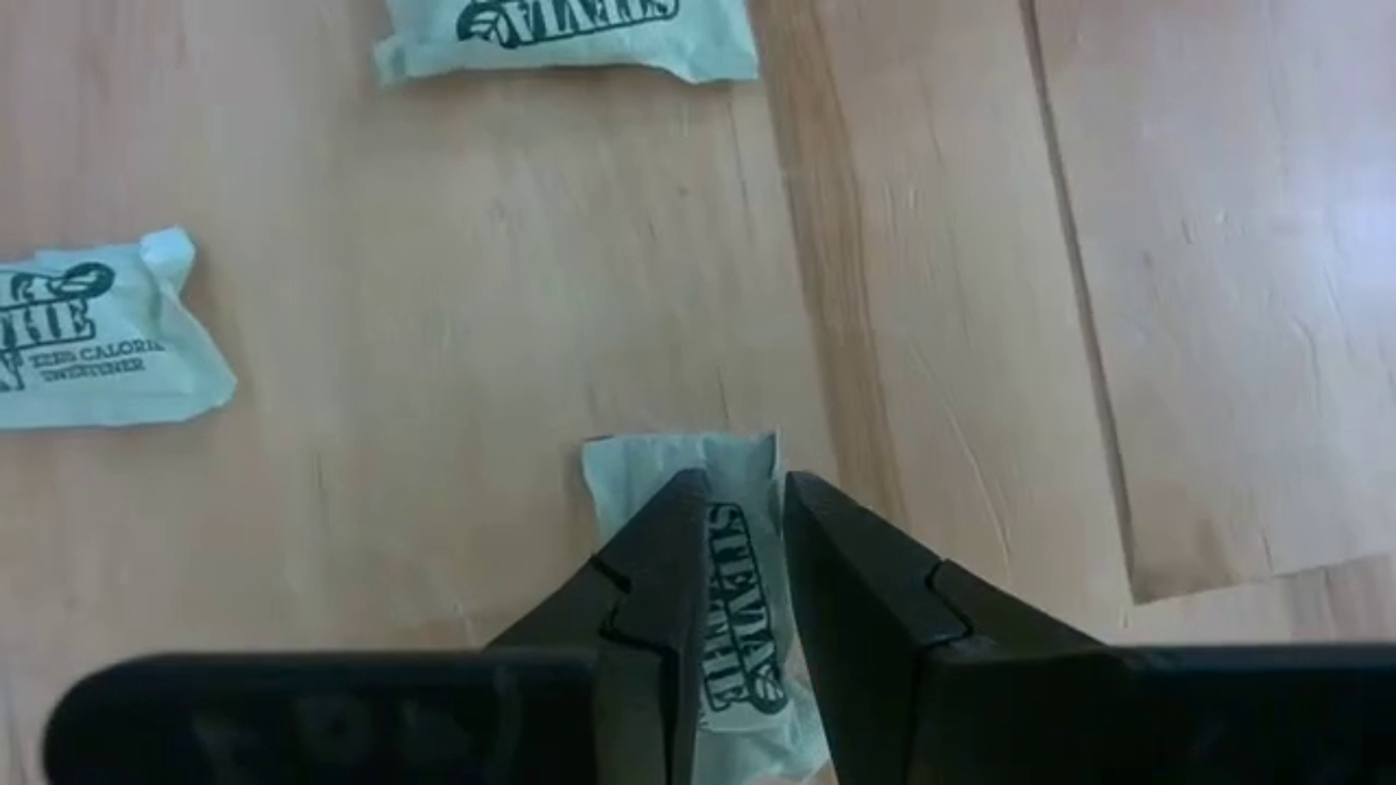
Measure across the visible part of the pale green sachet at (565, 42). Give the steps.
True span ~ 5.4 cm
Edges: (380, 42), (753, 42)
Span in the image = 753 - 380 = 373 px
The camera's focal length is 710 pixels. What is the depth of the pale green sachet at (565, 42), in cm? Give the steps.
Distance = focal length * true span / span in the image = 710 * 5.4 / 373 = 10.3 cm
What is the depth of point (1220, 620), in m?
0.11
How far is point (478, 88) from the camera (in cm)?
11.0
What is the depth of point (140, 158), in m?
0.11
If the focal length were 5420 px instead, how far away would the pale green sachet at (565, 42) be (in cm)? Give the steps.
Distance = focal length * true span / span in the image = 5420 * 5.4 / 373 = 78.5 cm
